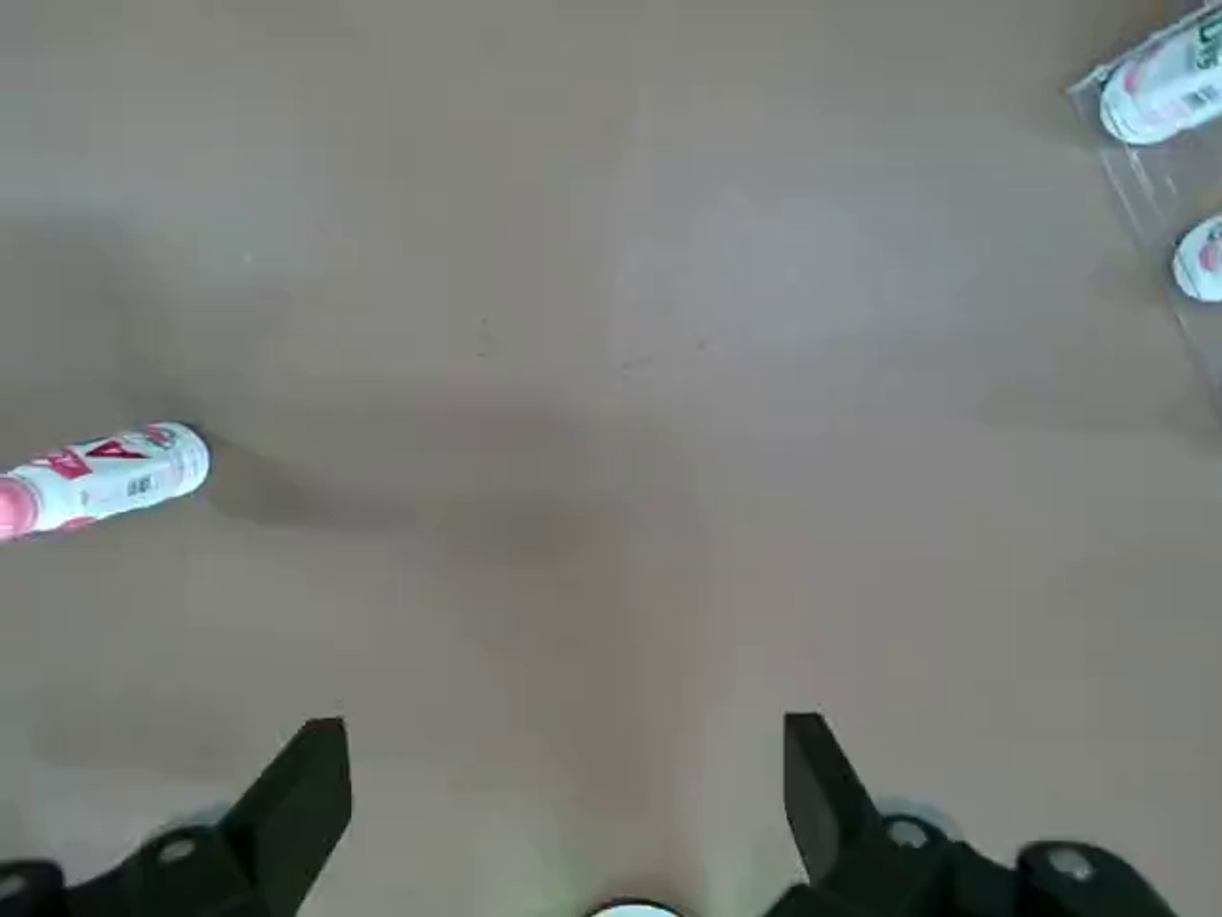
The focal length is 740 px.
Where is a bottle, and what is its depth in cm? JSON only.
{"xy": [105, 476], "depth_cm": 53.9}
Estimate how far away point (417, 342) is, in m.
0.64
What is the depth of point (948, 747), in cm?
67.8
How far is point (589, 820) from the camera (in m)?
0.71
